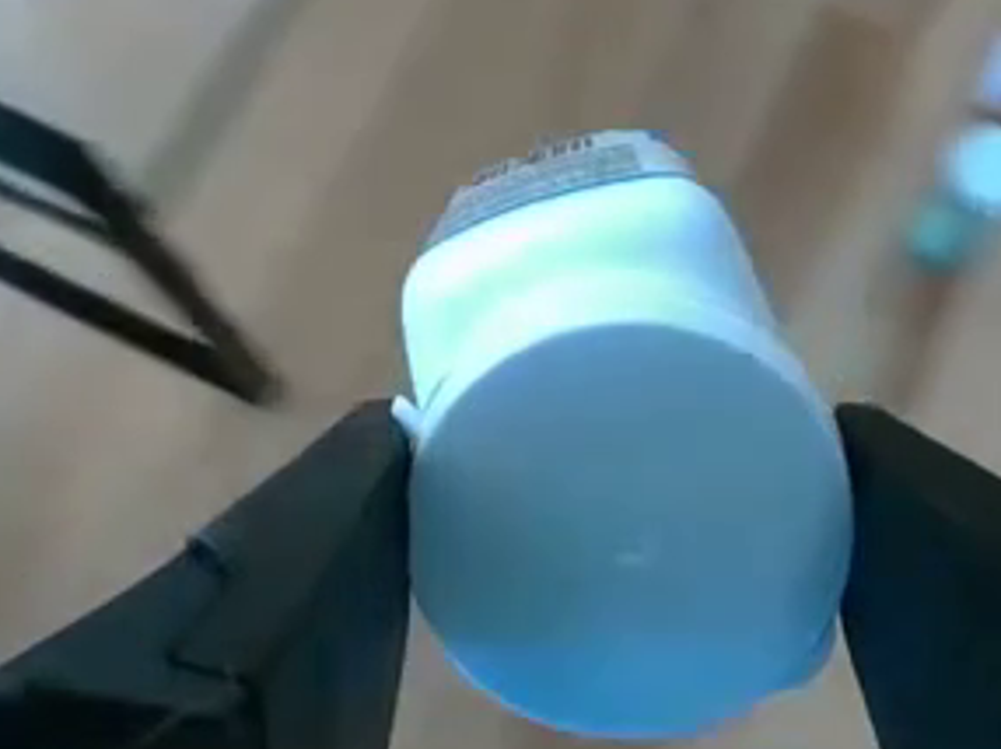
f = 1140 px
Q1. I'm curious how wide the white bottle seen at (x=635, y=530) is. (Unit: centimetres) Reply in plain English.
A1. The true width of the white bottle seen at (x=635, y=530) is 3.3 centimetres.

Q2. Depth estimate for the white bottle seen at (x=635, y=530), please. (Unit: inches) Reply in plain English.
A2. The distance from the camera to the white bottle seen at (x=635, y=530) is 3.6 inches.

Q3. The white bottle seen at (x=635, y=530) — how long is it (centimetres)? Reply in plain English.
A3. Physically, the white bottle seen at (x=635, y=530) is about 5.9 centimetres in length.

